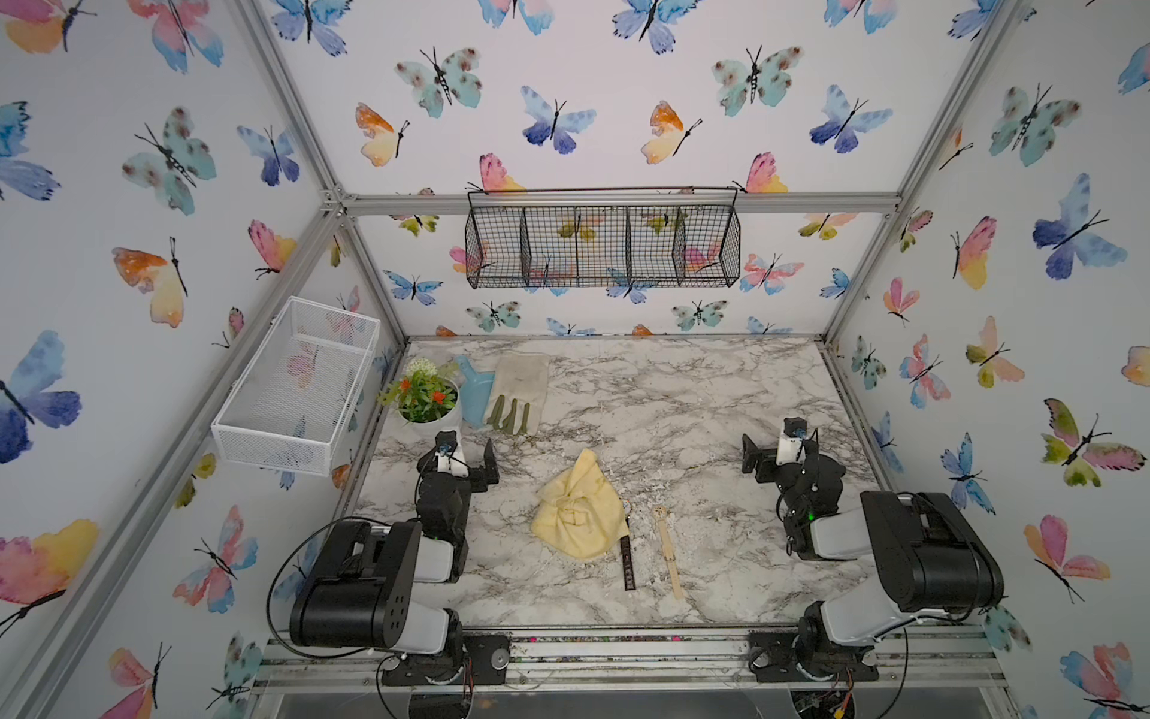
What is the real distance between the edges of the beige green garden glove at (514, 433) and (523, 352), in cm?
24.3
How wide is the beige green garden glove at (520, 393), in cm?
11.9
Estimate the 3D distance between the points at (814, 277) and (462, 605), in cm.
107.5
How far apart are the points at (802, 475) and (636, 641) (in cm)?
40.3
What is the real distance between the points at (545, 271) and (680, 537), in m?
0.685
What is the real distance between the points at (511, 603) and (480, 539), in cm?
13.9
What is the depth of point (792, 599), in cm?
82.1
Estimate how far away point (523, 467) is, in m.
0.987
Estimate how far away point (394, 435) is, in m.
1.034
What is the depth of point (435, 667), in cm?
68.3
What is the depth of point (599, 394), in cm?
111.5
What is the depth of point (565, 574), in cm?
84.3
